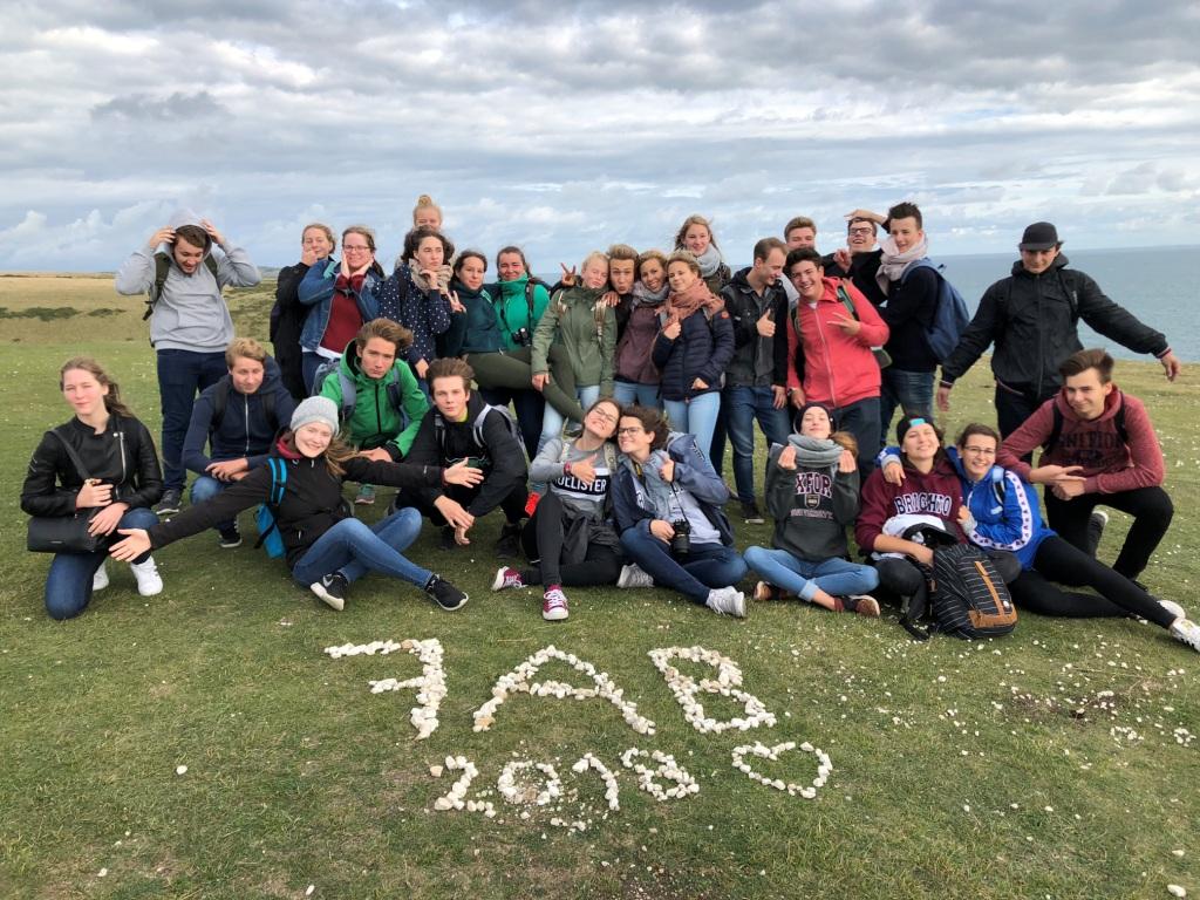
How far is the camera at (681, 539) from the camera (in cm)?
433.0
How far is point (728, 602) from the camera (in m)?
4.200
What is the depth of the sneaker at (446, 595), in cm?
412.0
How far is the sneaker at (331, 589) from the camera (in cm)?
427.0
